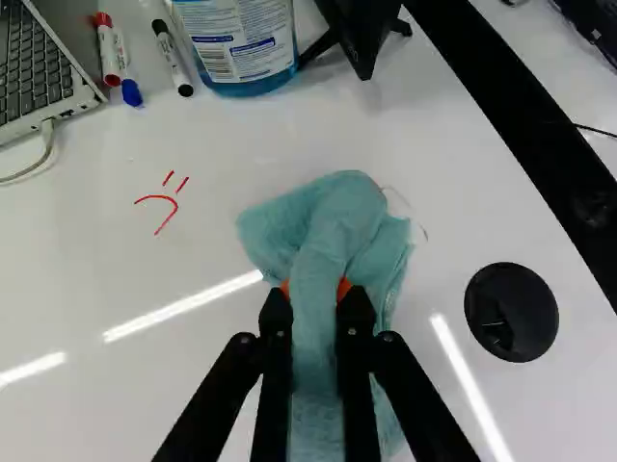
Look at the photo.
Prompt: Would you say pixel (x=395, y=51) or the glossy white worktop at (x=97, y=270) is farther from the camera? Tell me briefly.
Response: The more distant is pixel (x=395, y=51).

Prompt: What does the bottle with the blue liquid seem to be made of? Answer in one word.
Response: Plastic

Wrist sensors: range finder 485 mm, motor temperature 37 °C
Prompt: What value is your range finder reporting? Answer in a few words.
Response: It reads 485 mm.

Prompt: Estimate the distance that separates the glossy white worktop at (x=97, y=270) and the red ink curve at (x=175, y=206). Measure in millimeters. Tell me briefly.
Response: About 98mm, straight-line.

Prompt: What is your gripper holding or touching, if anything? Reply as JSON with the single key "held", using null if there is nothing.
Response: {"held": "light blue cloth"}

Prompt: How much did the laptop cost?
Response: I can't tell the laptop's price from a photo.

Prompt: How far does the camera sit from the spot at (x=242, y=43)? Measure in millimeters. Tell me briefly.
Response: Somewhere near 210mm.

